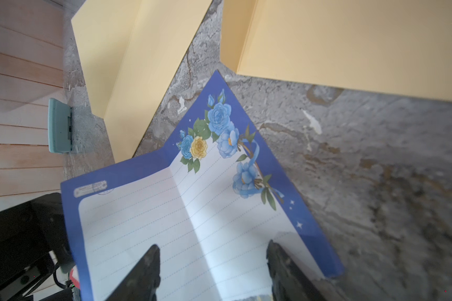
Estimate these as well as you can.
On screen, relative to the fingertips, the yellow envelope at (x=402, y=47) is higher.
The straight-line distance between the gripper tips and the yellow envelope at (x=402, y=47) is 4.6 in.
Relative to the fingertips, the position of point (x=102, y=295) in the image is lower.
